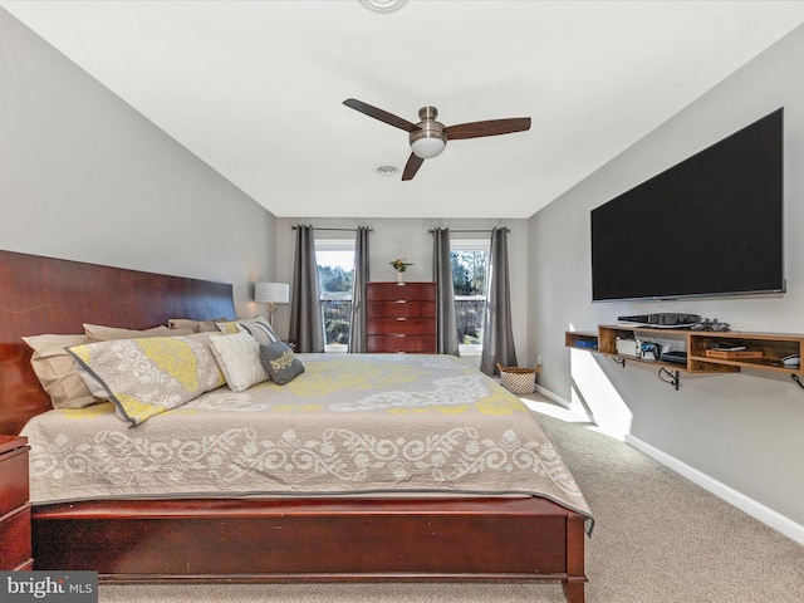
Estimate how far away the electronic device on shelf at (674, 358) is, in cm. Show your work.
Opposite edges: (658, 357), (687, 358)
True span ≈ 17.1 cm
Span in the image = √((687 − 658)² + (358 − 357)²) = 29 px
Focal length ≈ 380 px
Depth = focal length × true span ÷ span in the image = 380 × 17.1 ÷ 29 = 224.1 cm
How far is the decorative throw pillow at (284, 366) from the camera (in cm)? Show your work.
Opposite edges: (270, 343), (291, 381)
True span ≈ 26.0 cm
Span in the image = √((291 − 270)² + (381 − 343)²) = 43 px
Depth = focal length × true span ÷ span in the image = 380 × 26.0 ÷ 43 = 229.8 cm
